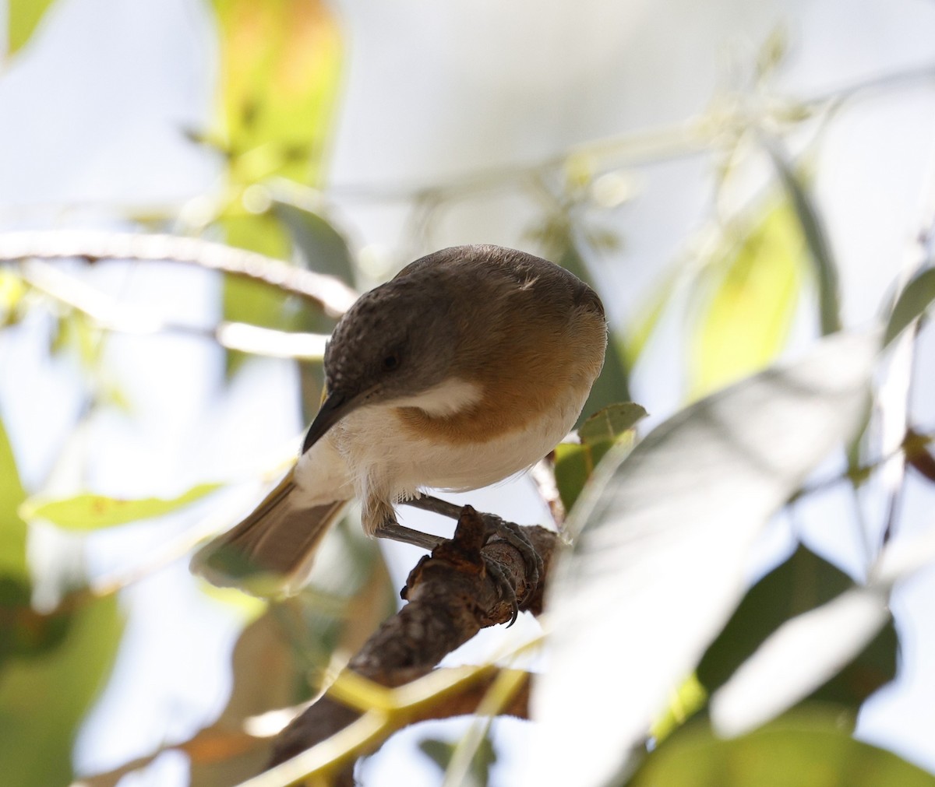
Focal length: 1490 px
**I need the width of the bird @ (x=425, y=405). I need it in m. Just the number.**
0.044

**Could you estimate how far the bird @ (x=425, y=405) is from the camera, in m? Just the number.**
0.286

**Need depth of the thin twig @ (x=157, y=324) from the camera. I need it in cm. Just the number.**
32.5

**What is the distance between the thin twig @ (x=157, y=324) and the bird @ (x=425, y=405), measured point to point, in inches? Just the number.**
2.9

